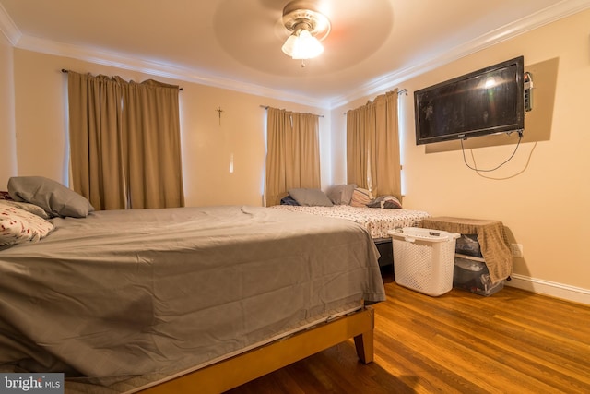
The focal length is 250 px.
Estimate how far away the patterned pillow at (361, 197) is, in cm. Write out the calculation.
Opposite edges: (351, 197), (373, 197)
Real size ≈ 32.4 cm
Size in the image = 373 - 351 = 22 px
Depth = focal length * real size / size in the image = 250 * 32.4 / 22 = 368.2 cm
